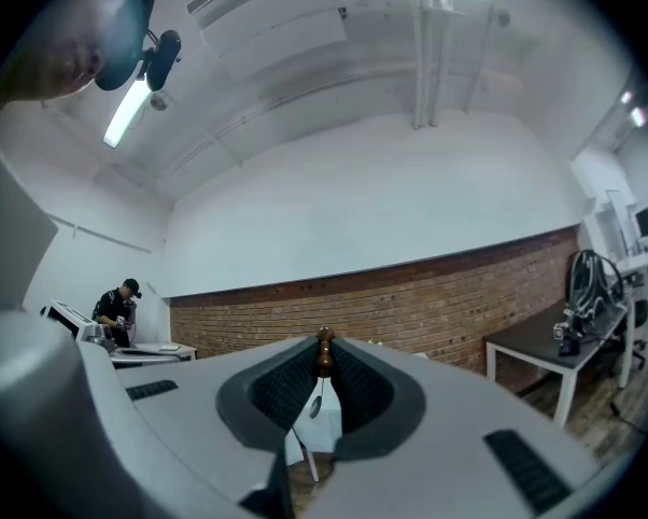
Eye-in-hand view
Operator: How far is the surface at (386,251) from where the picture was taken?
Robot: ~42.8 in
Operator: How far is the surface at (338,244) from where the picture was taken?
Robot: ~47.2 in
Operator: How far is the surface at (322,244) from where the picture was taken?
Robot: ~48.7 in
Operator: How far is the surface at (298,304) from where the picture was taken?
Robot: ~52.6 in
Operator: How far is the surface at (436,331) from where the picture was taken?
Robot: ~38.6 in
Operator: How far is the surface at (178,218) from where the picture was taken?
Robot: ~82.3 in
